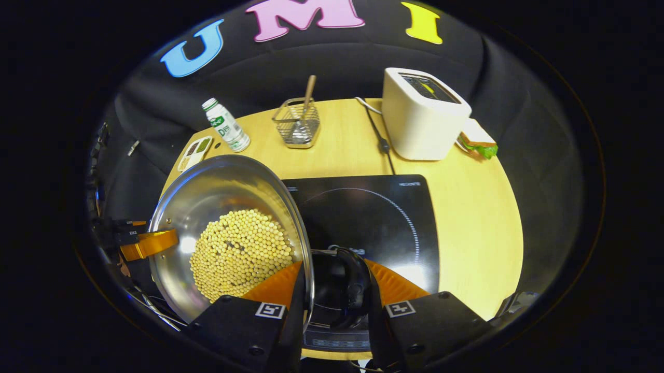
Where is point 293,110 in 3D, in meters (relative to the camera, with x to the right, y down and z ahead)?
(-0.101, -0.234, 0.375)

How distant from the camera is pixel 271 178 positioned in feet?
0.461

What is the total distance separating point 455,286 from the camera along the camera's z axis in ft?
0.596

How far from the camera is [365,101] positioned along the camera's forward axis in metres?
0.458

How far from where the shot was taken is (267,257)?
0.169m

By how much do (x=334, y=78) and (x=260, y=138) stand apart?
37.7cm

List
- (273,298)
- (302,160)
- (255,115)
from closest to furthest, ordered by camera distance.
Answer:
(273,298)
(302,160)
(255,115)

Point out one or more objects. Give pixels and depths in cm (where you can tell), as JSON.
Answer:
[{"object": "white toaster", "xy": [423, 116], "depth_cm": 20.9}, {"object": "black induction cooktop", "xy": [373, 212], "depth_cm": 23.4}, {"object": "wire holder", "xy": [296, 124]}]

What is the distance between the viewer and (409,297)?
71mm

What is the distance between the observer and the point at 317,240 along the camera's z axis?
0.739 feet

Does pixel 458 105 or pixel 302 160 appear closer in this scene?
pixel 458 105

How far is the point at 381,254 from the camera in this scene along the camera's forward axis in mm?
202

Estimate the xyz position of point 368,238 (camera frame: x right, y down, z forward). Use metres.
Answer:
(0.049, 0.073, 0.216)

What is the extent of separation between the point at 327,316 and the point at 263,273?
0.094 m

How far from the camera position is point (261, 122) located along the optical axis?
490 millimetres

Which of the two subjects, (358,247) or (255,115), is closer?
(358,247)

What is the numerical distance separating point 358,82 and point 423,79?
33.1cm

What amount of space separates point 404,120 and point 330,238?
25.2 cm
